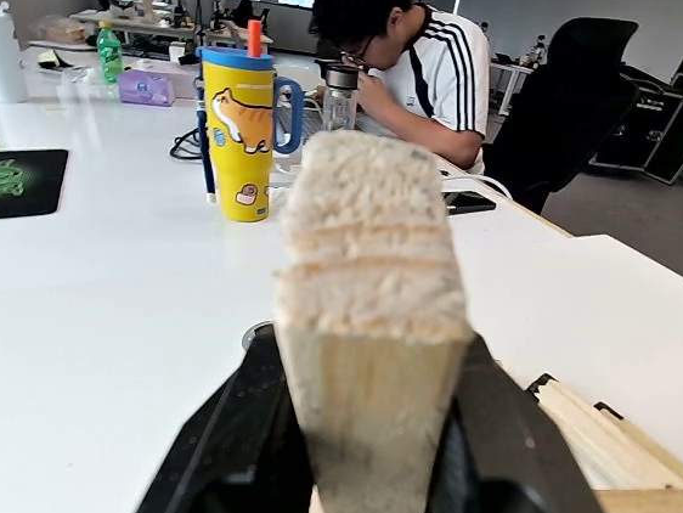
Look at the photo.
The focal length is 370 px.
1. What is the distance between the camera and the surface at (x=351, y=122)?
0.804m
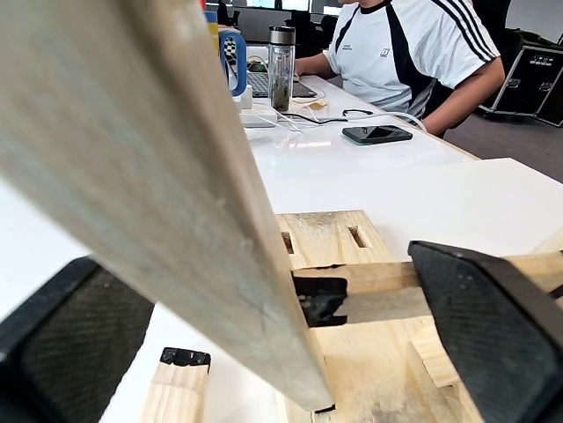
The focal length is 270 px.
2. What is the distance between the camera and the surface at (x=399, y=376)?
0.167m
